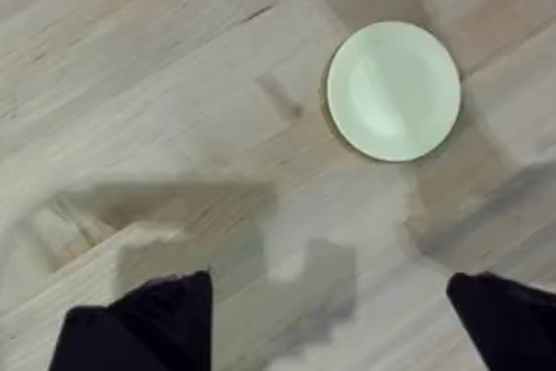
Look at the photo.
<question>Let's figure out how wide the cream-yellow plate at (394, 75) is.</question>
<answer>4.4 in</answer>
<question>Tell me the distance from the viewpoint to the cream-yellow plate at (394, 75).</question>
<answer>17.1 in</answer>
